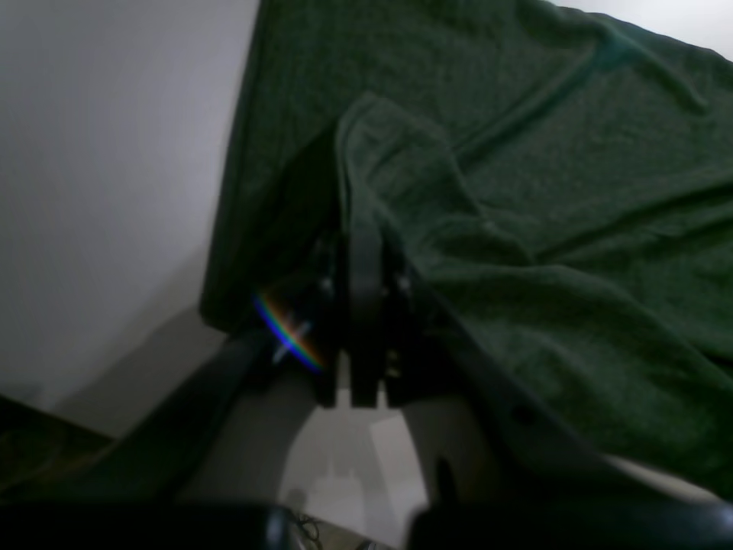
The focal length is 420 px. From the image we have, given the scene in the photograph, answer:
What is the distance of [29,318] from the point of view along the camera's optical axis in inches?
6.94

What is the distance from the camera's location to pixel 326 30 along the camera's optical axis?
22.6 cm

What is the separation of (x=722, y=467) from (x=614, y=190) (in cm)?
14.5

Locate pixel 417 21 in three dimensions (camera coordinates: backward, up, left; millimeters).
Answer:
(-236, 143, -28)

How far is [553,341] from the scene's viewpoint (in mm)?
201

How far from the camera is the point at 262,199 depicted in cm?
19.9

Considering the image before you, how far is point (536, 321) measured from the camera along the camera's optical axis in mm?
202

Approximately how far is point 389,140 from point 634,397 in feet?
0.56

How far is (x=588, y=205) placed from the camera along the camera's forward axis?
0.728 ft

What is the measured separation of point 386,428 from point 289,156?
14.1cm

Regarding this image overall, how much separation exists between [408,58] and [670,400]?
222 mm

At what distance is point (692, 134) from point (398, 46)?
177mm

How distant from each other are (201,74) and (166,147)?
0.142 ft

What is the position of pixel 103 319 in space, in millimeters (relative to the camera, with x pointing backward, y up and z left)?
(-181, -20, 117)

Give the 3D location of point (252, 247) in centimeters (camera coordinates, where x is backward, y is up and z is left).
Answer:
(-19.2, 1.3, 5.3)

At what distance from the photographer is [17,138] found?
0.19 meters

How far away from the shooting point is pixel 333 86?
8.70 inches

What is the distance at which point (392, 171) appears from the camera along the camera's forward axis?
0.655 ft
